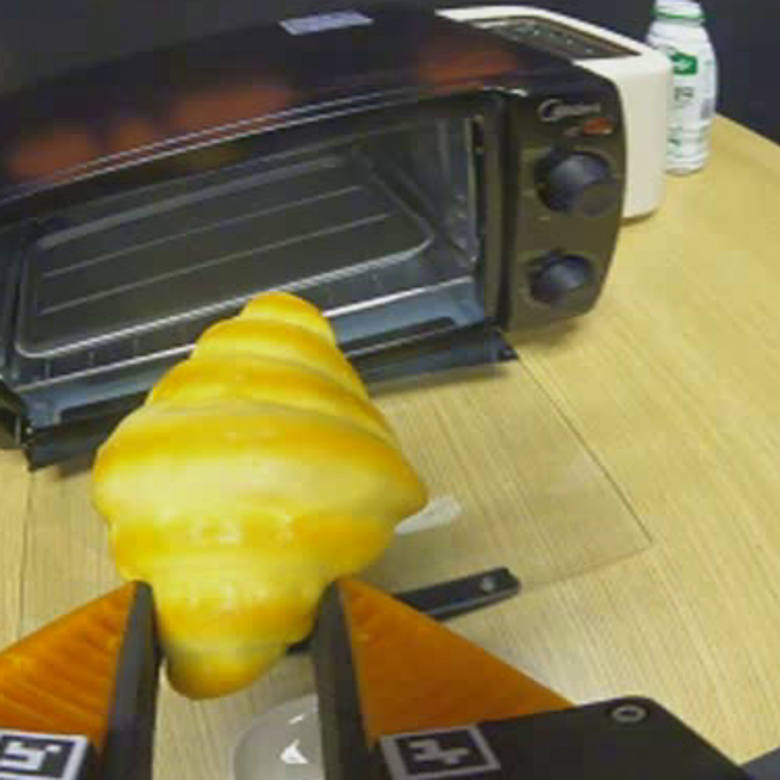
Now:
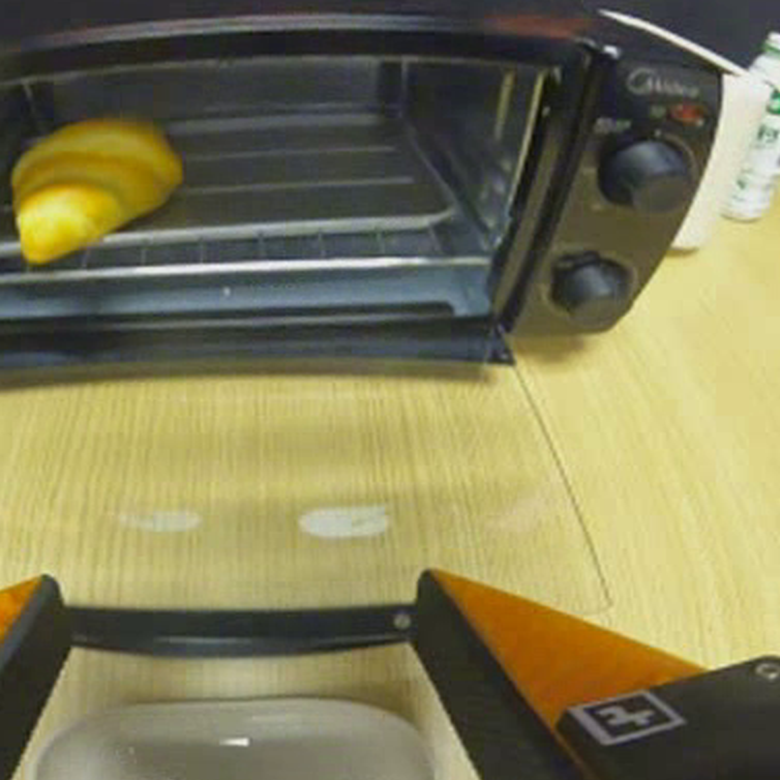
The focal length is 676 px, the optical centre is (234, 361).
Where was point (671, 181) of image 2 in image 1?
[598, 188]
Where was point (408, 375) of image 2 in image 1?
[433, 385]
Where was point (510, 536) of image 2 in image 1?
[560, 501]
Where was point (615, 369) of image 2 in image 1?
[608, 339]
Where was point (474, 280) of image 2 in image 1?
[464, 294]
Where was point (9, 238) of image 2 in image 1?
[63, 340]
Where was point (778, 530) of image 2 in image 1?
out of view
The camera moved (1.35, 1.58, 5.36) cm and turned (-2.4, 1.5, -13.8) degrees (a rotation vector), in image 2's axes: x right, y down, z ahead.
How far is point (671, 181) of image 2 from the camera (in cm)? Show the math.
In image 1: (598, 188)
Lens distortion: too large to triangulate
Estimated depth ≈ 21.0 cm
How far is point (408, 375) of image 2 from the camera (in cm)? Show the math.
In image 1: (433, 385)
Lens distortion: small
Corrected for the turn = (433, 385) rotated by (2.4, -1.5, 13.8) degrees = (406, 401)
Parallax in y = 401 - 375 = 26 px
Pixels from centre = 401 - 361 = 40 px
Depth = (focal length · move down - pixels from centre · move ahead) / parallax = (676 · 1.58 - 40 · 5.36) / 26 = (1068.08 - 214.4) / 26 = 853.68 / 26 = 32.8 cm
